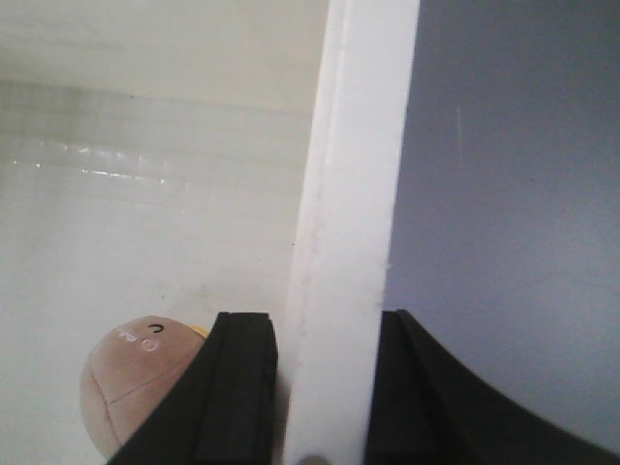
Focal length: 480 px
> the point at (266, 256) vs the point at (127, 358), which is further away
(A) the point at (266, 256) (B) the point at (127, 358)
A
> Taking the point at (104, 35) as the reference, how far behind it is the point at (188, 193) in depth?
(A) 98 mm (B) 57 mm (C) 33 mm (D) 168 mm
B
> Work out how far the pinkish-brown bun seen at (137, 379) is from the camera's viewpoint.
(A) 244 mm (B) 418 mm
A
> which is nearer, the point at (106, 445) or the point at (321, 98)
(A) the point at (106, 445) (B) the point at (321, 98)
B
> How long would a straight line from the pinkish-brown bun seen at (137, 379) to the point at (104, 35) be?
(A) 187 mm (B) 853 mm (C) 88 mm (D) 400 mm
A
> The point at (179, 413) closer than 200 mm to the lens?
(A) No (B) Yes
B
